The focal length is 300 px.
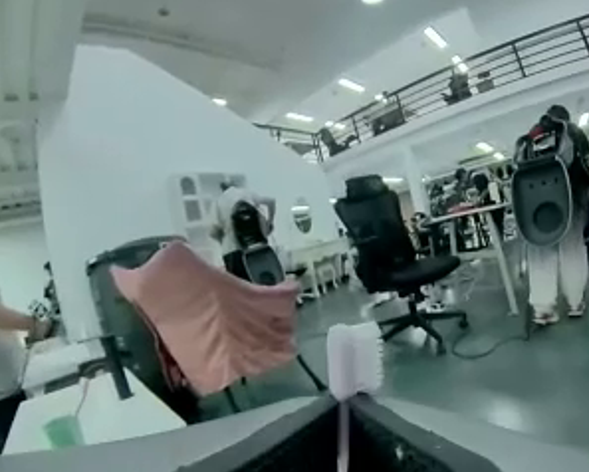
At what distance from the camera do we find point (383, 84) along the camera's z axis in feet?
22.550

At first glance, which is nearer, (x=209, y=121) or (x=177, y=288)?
(x=177, y=288)

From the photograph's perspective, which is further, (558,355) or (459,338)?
(459,338)

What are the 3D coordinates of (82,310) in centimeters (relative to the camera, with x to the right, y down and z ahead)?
(-170.1, 56.3, 215.7)

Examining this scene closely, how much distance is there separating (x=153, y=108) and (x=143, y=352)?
9.390ft

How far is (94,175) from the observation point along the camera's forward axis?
264.1cm

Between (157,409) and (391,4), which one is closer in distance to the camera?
(157,409)

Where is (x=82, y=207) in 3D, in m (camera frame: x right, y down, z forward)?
(-1.881, -0.264, 2.446)

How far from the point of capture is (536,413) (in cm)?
75.0

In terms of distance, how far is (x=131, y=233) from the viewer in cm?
280.8

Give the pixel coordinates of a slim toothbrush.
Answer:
(346, 471)

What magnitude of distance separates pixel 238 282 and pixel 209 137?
3.217m

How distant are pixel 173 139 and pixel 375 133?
4759 millimetres

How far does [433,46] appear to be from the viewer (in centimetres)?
563.3

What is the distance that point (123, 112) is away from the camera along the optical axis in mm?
3087

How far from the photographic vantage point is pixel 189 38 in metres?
6.183

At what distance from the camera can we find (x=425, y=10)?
5.100m

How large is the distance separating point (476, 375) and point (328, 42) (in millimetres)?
7498
